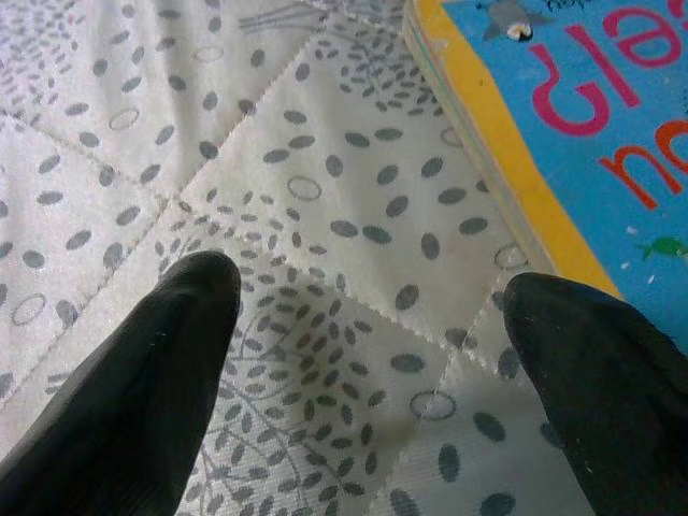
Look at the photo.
range to the spot at pixel 545,97 = 13.5 cm.
depth to the spot at pixel 320,235 = 13.2 cm.
the spot at pixel 453,294 camera distance = 12.1 cm.
